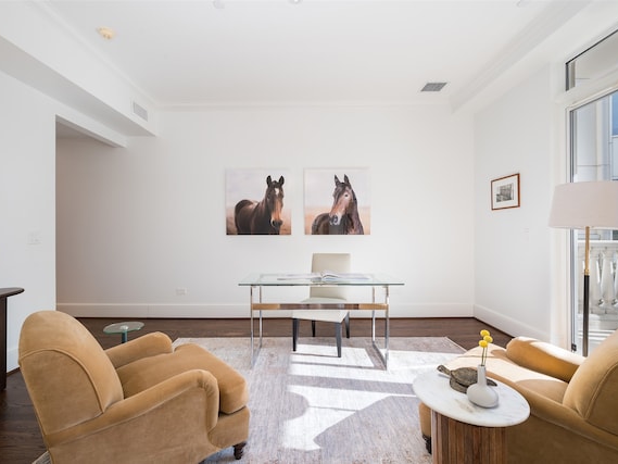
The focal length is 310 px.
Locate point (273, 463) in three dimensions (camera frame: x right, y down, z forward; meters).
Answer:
(-0.20, 1.28, 1.73)

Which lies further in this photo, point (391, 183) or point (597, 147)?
point (391, 183)

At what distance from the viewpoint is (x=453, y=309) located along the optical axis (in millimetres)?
4616

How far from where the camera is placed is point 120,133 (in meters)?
4.41

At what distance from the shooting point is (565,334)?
126 inches

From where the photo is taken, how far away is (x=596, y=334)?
3.05 meters

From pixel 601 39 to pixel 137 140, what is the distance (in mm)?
5422

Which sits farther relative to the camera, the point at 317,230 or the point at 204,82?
the point at 317,230

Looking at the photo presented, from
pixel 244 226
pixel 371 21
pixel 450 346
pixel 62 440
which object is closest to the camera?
pixel 62 440

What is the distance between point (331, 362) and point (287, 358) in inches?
17.8

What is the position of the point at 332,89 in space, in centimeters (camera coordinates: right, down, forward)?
(31, -187, 413)

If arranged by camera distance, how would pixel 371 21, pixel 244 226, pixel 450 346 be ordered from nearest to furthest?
1. pixel 371 21
2. pixel 450 346
3. pixel 244 226

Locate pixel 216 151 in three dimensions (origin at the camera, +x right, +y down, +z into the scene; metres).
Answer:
(-1.37, -1.19, 4.62)

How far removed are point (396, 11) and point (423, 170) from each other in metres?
2.40

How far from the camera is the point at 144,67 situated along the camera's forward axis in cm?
352

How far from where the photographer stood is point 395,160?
4.65 m

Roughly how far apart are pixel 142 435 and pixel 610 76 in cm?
417

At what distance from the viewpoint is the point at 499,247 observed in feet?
13.4

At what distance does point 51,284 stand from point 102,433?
2.71 metres

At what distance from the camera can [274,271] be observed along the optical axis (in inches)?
183

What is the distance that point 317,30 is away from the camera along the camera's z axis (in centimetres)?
290

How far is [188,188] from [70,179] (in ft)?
5.78
